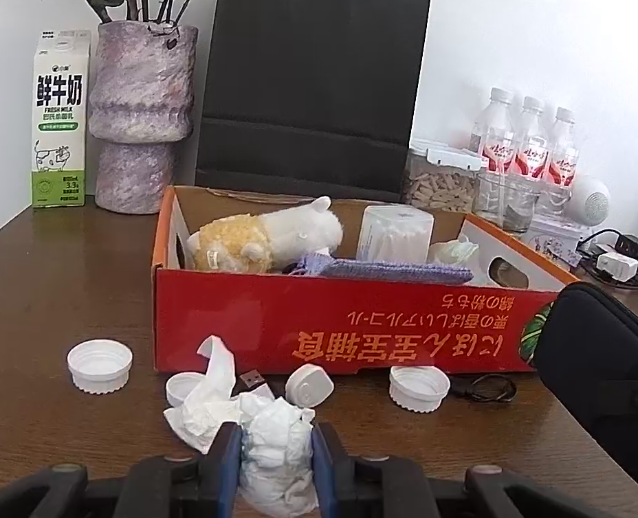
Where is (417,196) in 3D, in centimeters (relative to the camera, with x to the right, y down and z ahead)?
(12.8, -8.3, 65.7)

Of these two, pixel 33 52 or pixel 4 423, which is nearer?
pixel 4 423

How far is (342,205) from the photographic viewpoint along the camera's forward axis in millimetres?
529

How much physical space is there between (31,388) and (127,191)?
14.73 inches

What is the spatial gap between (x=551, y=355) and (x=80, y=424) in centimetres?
27.9

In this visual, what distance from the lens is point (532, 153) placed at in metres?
0.718

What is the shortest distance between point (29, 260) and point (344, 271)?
13.14 inches

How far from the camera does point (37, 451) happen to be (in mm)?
229

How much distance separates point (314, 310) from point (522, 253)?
0.833 ft

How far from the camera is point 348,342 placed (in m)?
0.324

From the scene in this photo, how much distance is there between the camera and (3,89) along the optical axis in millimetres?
629

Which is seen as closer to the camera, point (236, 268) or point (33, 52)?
point (236, 268)

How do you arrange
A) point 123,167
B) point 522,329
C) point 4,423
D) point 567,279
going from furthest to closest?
point 123,167 → point 567,279 → point 522,329 → point 4,423

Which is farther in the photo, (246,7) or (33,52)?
(33,52)

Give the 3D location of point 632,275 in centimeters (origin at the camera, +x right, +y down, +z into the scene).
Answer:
(49.5, 1.4, 70.1)

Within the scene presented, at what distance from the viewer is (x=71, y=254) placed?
47.6 centimetres

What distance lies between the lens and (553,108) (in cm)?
74.1

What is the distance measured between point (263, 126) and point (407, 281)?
35.6cm

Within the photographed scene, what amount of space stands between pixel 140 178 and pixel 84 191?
10.5 centimetres

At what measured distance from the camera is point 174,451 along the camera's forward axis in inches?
9.91

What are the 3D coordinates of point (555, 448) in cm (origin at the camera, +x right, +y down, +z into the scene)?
(16.3, 12.3, 30.3)

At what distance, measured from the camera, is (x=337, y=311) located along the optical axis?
313mm

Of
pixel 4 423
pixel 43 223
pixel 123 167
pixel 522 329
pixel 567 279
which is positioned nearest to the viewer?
pixel 4 423
